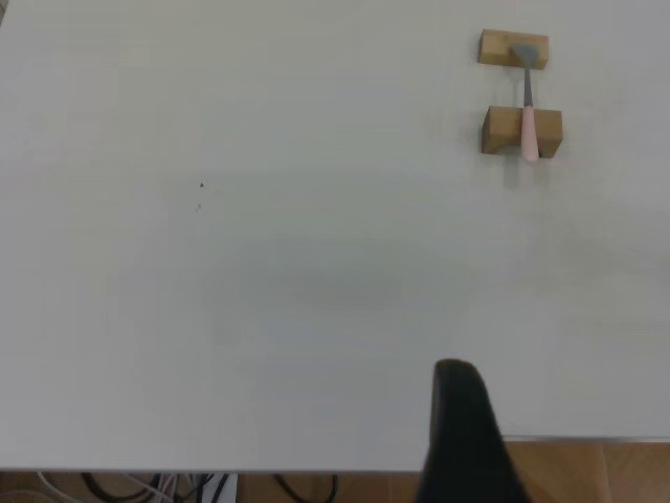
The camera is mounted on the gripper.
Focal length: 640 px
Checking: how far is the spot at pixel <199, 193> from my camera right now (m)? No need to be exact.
0.52
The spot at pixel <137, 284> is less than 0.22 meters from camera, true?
No
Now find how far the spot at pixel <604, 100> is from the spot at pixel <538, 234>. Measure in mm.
148
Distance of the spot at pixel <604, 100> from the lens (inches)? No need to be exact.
22
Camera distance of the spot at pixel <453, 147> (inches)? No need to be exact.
21
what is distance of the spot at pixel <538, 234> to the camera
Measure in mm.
512
